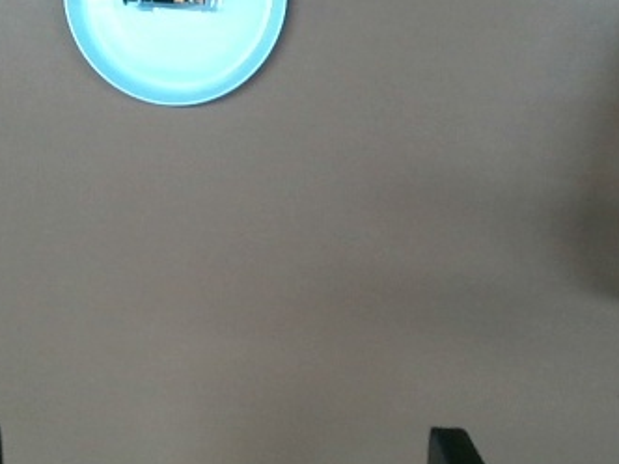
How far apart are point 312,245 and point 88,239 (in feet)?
0.659

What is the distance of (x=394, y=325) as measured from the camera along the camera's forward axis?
0.667m

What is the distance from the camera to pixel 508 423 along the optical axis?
69.3 cm

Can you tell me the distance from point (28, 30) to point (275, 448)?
440mm

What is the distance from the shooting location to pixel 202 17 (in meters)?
0.592

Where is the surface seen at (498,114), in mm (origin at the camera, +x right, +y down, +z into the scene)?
(161, -101, 626)

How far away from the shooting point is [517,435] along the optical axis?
0.696 m

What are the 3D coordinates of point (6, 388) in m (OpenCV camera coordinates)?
(-0.286, 0.148, 0.671)

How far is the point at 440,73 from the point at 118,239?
12.49 inches

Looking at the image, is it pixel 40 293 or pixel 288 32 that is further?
pixel 40 293

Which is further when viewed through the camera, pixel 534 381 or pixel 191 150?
pixel 534 381

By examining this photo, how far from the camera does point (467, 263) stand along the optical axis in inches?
25.81

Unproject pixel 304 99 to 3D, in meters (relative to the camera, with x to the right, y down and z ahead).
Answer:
(-0.005, -0.114, 0.617)

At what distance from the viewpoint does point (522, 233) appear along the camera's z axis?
651 mm

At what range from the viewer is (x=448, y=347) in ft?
2.211

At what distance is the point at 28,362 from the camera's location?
0.666m

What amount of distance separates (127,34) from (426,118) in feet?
0.865

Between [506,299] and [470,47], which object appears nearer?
[470,47]

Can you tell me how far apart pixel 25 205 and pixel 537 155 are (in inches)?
17.85

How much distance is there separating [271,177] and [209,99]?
0.283 feet

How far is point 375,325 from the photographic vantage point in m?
0.667
